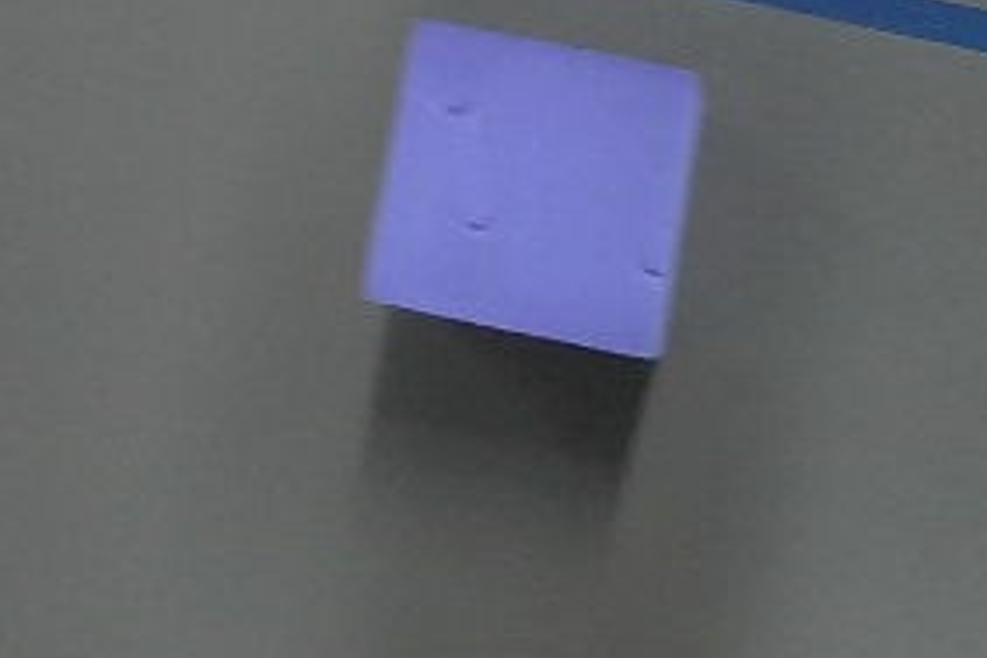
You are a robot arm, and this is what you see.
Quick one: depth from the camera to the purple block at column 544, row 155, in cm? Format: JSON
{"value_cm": 33.8}
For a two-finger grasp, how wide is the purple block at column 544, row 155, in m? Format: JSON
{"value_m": 0.063}
